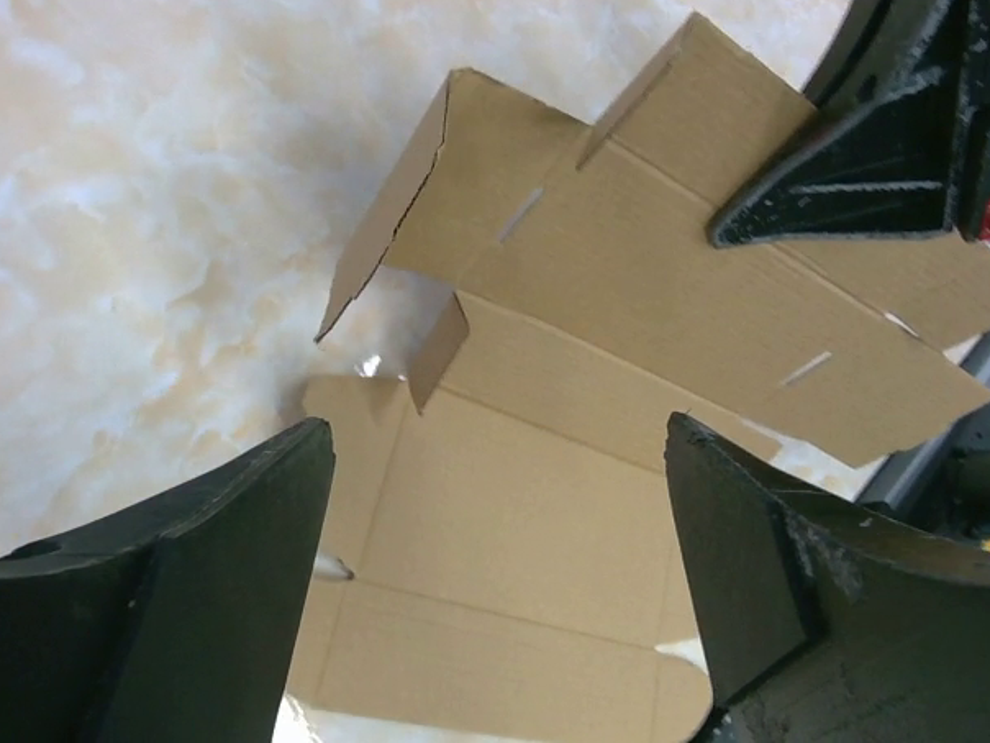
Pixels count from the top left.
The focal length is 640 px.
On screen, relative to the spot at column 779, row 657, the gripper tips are higher.
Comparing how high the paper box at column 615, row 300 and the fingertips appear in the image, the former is higher.
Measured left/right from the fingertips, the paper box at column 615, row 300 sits 5cm to the right.
